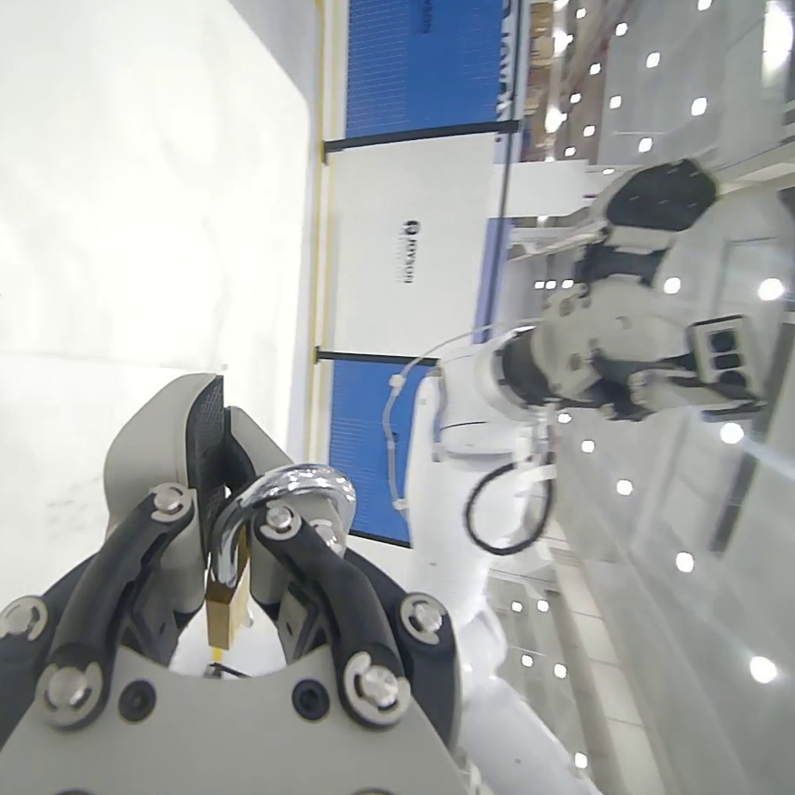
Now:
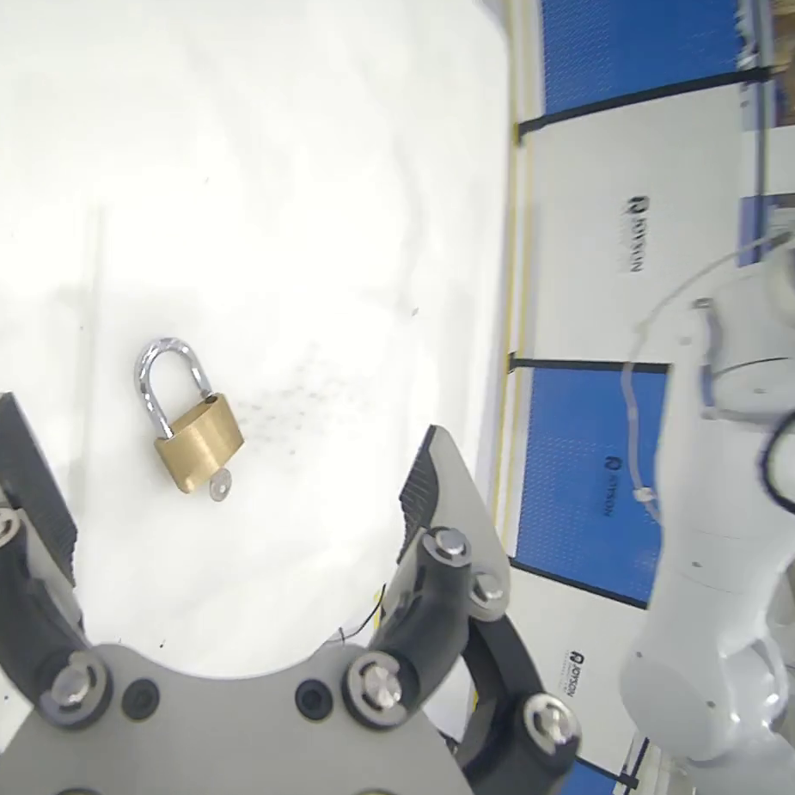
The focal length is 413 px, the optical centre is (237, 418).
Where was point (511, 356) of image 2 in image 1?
[317, 348]
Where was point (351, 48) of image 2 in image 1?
[157, 133]
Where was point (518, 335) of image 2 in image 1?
[322, 329]
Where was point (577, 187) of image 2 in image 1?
[367, 207]
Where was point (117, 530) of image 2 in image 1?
out of view
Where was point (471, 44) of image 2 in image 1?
[274, 114]
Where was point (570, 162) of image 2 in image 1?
[363, 184]
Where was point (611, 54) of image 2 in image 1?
[401, 91]
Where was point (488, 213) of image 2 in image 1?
[287, 266]
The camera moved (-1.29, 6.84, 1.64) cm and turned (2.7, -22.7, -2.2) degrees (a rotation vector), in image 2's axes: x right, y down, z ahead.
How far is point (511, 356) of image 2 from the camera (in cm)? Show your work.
Same point in image 1: (317, 348)
Lens distortion: small
With the camera's turn undone = (317, 348) rotated by (-2.7, 22.7, 2.2) degrees = (514, 365)
Disparity in y = 365 − 356 = 9 px, too small to triangulate
Estimated depth ≈ 284.7 cm
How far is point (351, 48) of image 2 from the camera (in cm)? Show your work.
Same point in image 1: (157, 133)
Lens distortion: too large to triangulate
Estimated depth ≈ 26.4 cm
